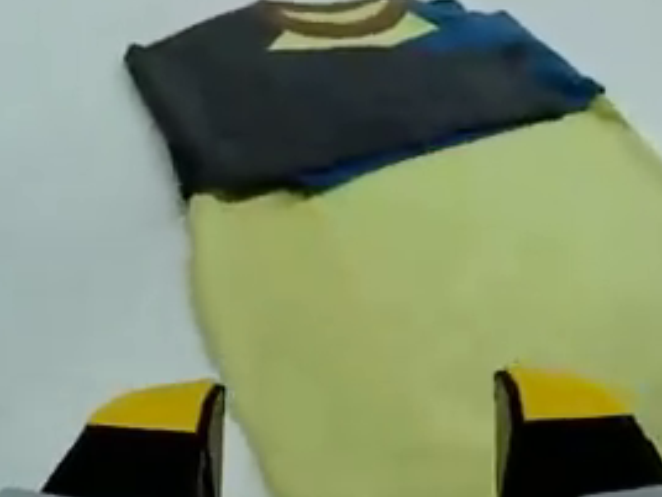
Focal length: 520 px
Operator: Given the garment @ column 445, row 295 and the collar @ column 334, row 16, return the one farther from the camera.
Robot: the collar
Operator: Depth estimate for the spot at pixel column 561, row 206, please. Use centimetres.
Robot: 30.8 cm
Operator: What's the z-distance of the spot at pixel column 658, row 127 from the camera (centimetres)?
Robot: 38.6 cm
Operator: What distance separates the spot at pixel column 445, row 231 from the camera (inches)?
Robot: 11.1 in
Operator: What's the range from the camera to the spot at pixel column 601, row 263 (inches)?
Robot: 11.1 in
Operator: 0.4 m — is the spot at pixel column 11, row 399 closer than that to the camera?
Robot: yes
